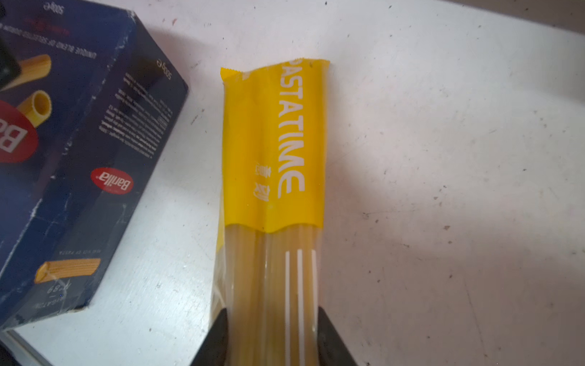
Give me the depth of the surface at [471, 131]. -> 7.8 inches
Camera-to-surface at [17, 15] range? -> 6.1 inches
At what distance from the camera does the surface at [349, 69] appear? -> 8.5 inches
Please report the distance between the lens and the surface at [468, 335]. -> 6.6 inches
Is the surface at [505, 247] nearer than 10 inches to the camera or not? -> yes
